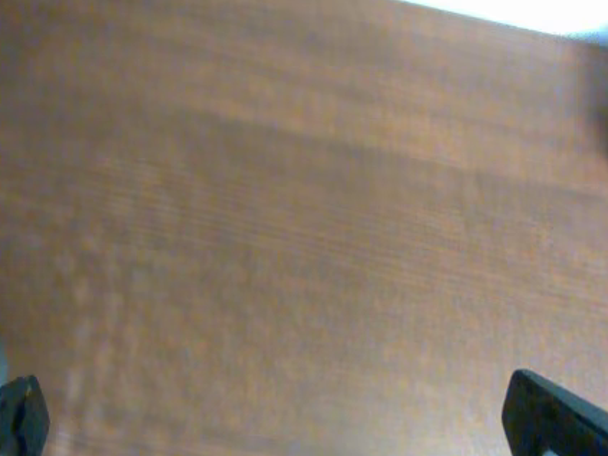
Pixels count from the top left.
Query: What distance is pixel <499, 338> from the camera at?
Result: 36.6 cm.
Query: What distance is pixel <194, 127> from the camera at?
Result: 37.7 cm.
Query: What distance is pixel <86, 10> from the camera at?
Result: 39.1 cm.
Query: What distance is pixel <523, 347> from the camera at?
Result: 36.7 cm.
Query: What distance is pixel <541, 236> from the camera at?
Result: 39.2 cm.
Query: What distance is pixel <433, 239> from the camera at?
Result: 37.9 cm.
